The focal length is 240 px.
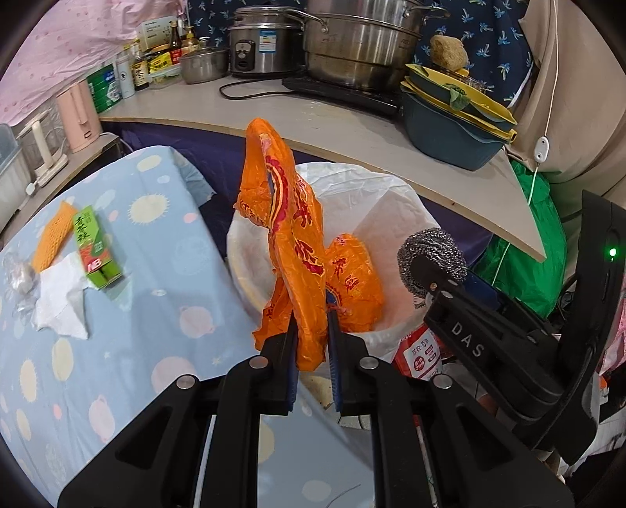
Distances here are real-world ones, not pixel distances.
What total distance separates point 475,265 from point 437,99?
38.9cm

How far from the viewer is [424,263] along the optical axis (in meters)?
0.16

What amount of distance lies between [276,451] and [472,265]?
55.3cm

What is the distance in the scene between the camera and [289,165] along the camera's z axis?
113 mm

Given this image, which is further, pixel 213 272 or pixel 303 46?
pixel 303 46

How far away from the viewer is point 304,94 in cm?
48.8

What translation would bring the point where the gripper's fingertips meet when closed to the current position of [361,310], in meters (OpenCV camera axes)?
(0.069, 0.048, 0.211)

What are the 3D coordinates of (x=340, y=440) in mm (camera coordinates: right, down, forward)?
(24, 164, 165)

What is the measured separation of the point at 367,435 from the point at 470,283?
0.25 metres

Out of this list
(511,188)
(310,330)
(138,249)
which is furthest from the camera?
(511,188)

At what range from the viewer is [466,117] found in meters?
0.27

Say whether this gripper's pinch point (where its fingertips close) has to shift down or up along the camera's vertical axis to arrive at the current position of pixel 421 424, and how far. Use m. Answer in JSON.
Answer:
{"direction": "down", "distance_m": 0.021}

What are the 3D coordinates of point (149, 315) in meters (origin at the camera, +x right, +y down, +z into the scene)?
(-0.170, 0.064, 0.201)

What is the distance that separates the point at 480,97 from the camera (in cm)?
35.3

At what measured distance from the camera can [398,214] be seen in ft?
1.07

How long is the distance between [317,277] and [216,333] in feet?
0.47

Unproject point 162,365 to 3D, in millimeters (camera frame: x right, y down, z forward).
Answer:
(-142, 105, 175)

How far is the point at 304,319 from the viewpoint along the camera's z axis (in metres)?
0.10

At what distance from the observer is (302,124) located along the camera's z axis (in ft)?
1.27

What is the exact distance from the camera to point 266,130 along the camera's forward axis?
0.11m

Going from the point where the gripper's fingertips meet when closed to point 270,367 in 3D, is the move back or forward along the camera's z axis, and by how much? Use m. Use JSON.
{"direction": "back", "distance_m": 0.057}

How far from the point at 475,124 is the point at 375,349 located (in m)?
0.35

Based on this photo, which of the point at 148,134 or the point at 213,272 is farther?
the point at 148,134

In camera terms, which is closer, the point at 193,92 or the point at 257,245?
the point at 257,245

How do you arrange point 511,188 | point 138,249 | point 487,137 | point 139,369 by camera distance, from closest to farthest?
point 139,369 < point 138,249 < point 487,137 < point 511,188

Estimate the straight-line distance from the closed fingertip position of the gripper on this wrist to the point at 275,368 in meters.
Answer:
0.06

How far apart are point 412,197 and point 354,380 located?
0.28 metres
